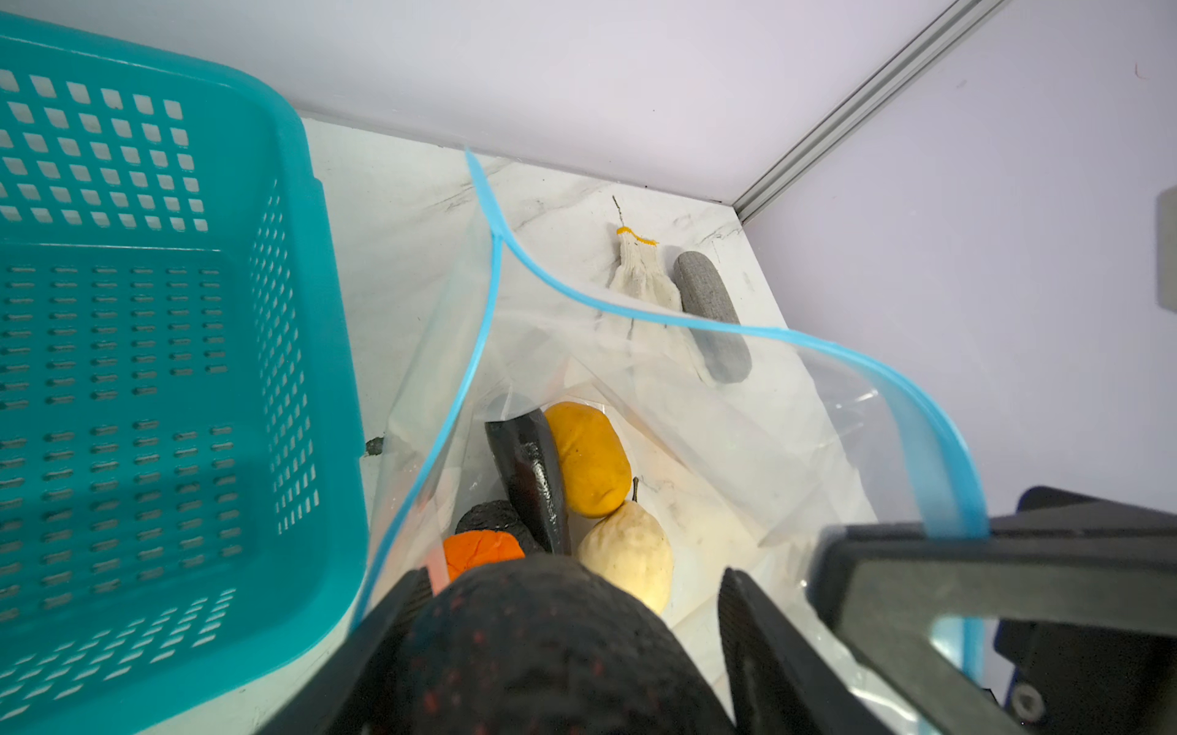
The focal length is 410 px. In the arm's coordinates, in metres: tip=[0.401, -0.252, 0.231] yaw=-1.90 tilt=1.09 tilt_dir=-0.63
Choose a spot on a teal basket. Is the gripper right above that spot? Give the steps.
Teal basket: at (186, 524)
Where the gripper would land: (574, 601)
Offset right in the image ≈ -0.116 m
Offset up in the image ≈ 0.040 m
Image right, in the arm's axes = (cos(yaw), sin(yaw)) = (cos(-1.90), sin(-1.90)) = (-0.323, -0.946)
Image up, in the arm's axes = (-sin(yaw), cos(yaw)) = (0.946, -0.323)
Move = offset right × image right + offset up × image up = -0.116 × (-0.323, -0.946) + 0.040 × (0.946, -0.323) = (0.075, 0.097) m
Target = tip + move = (0.401, -0.252) + (0.075, 0.097) = (0.476, -0.155) m
Distance to move = √(0.075² + 0.097²) = 0.123 m
Lined up (within 0.02 m)? 0.123 ≥ 0.02, so no
